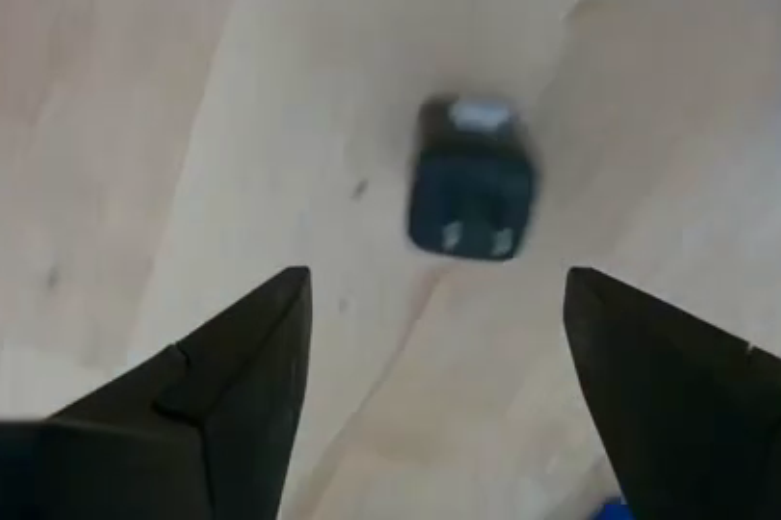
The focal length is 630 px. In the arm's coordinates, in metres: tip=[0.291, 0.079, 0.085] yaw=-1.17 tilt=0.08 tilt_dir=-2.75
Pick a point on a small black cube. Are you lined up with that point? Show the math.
Small black cube: pixel (475, 174)
Where the gripper would land: (417, 145)
Error right in the image ≈ 0.015 m
Error up in the image ≈ -0.005 m
Image right, in the arm's axes = (cos(yaw), sin(yaw)) = (cos(-1.17), sin(-1.17)) = (0.390, -0.921)
Image up, in the arm's axes = (-sin(yaw), cos(yaw)) = (0.921, 0.390)
Move = error right × image right + error up × image up = 0.015 × (0.390, -0.921) + (-0.005) × (0.921, 0.390) = (0.001, -0.016) m
Goal = tip + move = (0.291, 0.079) + (0.001, -0.016) = (0.292, 0.063) m
Distance to move = √(0.001² + (-0.016)²) = 0.016 m
Lined up (within 0.02 m)? 0.016 < 0.02, so yes
